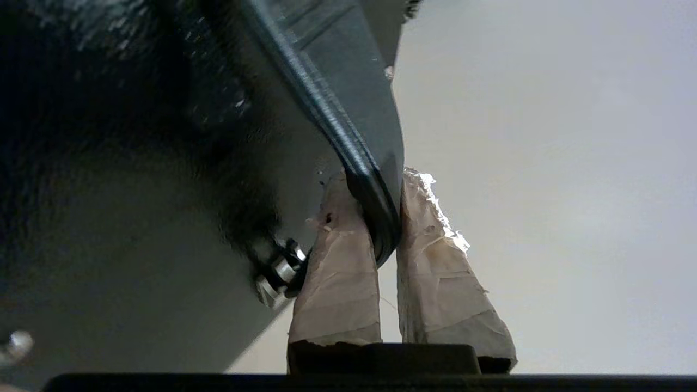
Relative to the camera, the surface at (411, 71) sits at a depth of 430 mm.
